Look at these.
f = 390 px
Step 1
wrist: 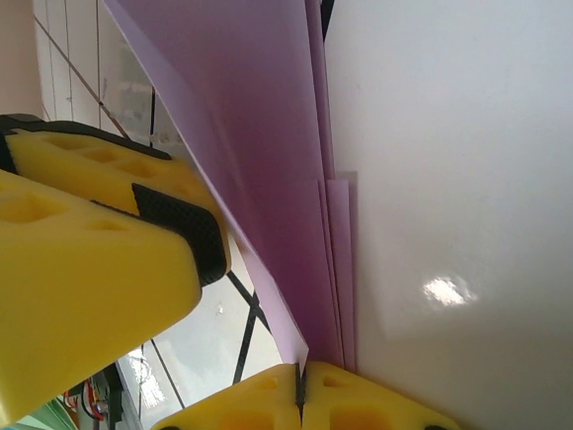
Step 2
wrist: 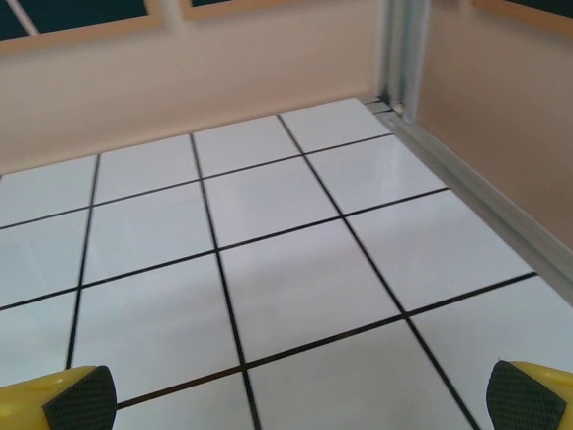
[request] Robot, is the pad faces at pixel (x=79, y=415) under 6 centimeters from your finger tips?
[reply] yes
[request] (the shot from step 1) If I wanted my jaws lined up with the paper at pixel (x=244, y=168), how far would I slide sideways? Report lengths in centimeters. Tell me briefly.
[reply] About 1.3 centimeters to the left, I think.
